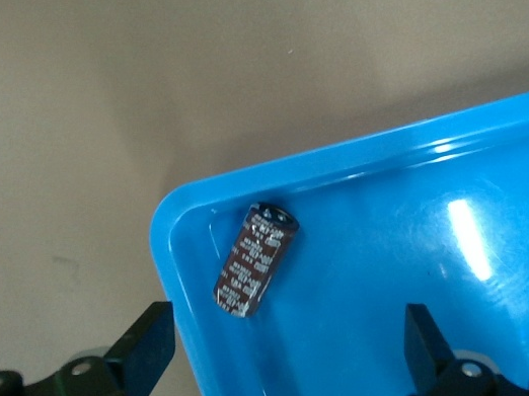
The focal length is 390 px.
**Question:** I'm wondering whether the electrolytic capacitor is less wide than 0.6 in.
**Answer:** No.

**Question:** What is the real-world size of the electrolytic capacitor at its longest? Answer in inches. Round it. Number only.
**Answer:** 3

